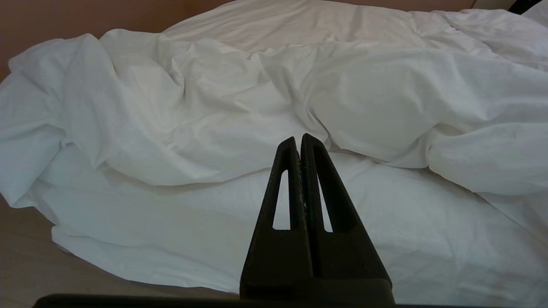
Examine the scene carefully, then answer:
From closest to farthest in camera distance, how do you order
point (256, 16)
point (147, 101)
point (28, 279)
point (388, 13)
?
point (147, 101) < point (28, 279) < point (256, 16) < point (388, 13)

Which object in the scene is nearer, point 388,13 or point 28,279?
point 28,279

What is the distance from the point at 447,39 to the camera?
3.731ft

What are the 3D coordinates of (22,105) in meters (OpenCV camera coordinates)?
(-0.485, -0.101, 0.534)

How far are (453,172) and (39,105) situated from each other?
74.7cm

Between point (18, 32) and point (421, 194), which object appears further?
point (18, 32)

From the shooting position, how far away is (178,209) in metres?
0.507

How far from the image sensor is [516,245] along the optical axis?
1.380 feet

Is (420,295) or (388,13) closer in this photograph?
(420,295)

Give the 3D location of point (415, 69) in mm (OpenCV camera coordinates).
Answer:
(225, -140, 444)

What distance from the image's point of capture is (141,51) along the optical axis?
562 mm

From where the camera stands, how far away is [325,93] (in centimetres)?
48.8

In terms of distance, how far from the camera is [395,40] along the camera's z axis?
1094 millimetres

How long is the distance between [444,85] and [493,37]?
941 mm

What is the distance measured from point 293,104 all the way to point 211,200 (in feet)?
0.749

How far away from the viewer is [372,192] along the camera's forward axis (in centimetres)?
47.3

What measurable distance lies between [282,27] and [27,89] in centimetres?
84.1

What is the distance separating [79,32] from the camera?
1455 millimetres

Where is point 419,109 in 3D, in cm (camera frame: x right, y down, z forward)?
(23.1, -7.7, 44.4)

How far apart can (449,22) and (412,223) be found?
1390 mm

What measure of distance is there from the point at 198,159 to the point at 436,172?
0.396 m

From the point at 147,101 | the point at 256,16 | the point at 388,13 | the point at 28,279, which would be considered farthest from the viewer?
the point at 388,13

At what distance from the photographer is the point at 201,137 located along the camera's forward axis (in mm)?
439
